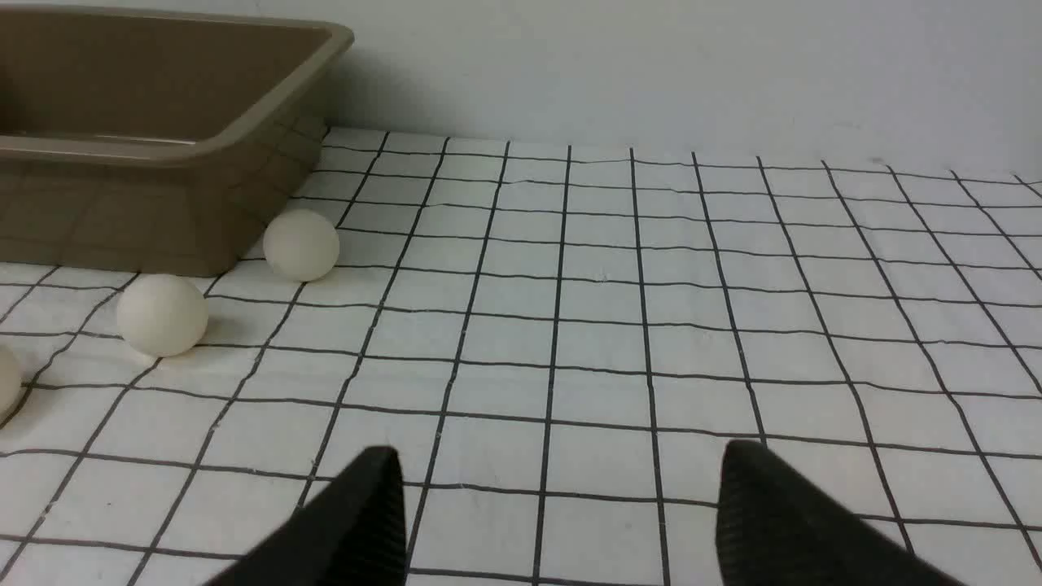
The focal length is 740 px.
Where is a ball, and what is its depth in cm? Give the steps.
Position in the image: (160, 308)
Opposite edges: (162, 274), (162, 356)
Size in pixels = 356 - 274 = 82 px
Physical size: about 4.3 cm
Depth = focal length * physical size / size in pixels = 740 * 4.3 / 82 = 38.8 cm
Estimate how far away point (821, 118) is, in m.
0.606
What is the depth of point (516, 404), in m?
0.369
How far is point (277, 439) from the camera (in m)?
0.343
